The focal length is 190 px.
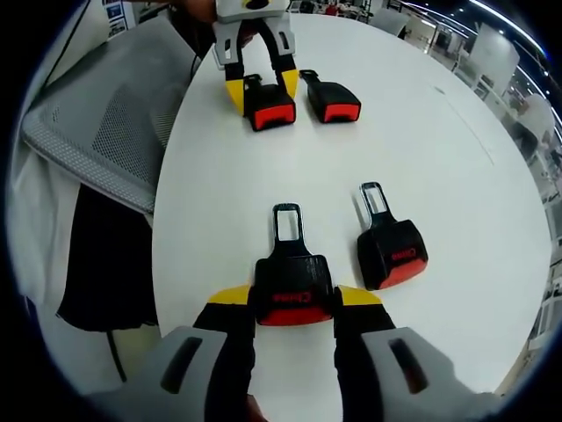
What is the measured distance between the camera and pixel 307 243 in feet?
0.490

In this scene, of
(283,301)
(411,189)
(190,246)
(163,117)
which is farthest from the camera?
(163,117)

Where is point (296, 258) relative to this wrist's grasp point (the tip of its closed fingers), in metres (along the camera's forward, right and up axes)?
(0.001, 0.003, 0.029)

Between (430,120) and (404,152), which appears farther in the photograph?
(430,120)

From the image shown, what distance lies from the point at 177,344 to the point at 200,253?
10.0cm

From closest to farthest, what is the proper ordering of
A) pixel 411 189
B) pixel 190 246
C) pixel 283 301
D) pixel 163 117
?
pixel 283 301 → pixel 190 246 → pixel 411 189 → pixel 163 117

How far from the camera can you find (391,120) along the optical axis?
0.773 feet

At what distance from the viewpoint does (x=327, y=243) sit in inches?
5.91

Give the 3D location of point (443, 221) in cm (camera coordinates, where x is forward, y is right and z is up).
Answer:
(16.2, 18.5, -1.1)

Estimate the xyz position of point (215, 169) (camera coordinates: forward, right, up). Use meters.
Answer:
(0.180, -0.073, 0.044)

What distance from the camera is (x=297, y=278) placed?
0.384 ft

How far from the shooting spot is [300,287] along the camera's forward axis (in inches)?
4.42

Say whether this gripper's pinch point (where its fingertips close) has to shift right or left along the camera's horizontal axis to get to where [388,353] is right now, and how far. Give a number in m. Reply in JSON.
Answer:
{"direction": "right", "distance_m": 0.032}

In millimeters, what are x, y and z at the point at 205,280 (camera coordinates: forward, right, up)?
(133, -65, -56)

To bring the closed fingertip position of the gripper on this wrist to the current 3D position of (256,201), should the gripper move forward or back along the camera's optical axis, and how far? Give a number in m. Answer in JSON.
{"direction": "forward", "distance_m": 0.039}

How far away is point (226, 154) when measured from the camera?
0.622ft

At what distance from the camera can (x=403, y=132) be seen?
224 millimetres

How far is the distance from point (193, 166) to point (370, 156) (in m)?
0.200

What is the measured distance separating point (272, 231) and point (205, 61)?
1.592 feet

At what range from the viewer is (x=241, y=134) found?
204 mm

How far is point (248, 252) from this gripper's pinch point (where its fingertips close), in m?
0.048

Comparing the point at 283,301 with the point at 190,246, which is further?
the point at 190,246

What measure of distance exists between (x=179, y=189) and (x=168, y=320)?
0.128 metres

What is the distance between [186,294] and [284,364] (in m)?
0.096

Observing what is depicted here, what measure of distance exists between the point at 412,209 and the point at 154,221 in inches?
10.55

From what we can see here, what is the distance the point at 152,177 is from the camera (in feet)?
0.595

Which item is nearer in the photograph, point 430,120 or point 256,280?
point 256,280
